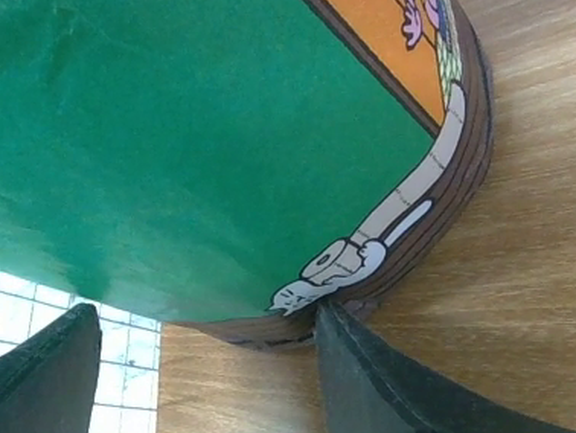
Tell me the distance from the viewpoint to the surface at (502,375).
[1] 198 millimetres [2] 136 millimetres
2
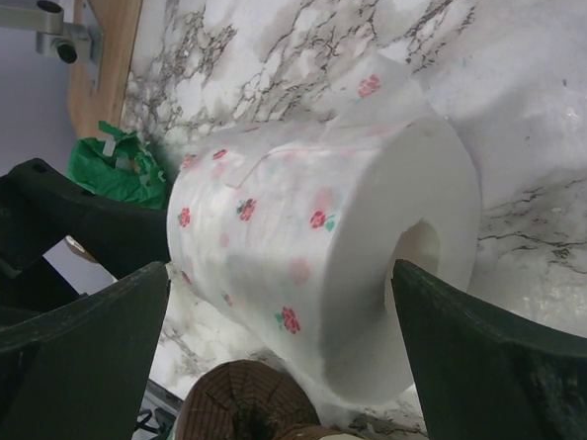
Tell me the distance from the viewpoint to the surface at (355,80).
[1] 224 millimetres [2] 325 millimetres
1
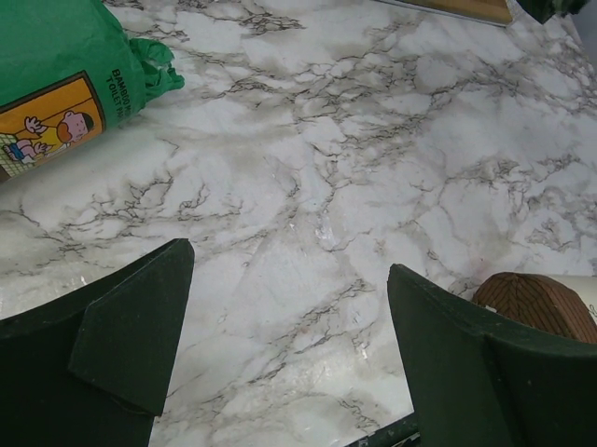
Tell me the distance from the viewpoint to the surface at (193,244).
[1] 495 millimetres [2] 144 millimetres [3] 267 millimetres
3
